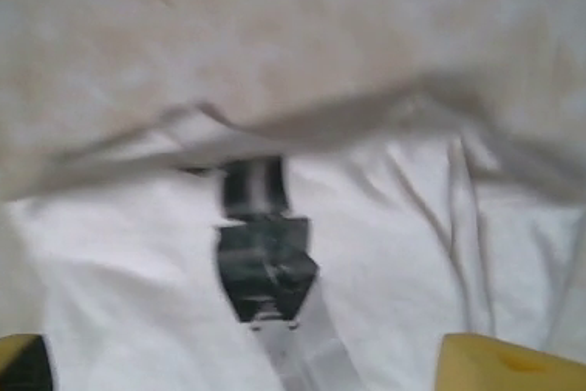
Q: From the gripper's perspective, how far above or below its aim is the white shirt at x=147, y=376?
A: down 19.2 cm
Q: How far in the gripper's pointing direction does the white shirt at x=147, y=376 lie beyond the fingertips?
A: around 17.4 cm
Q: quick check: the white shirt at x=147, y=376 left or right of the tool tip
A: left
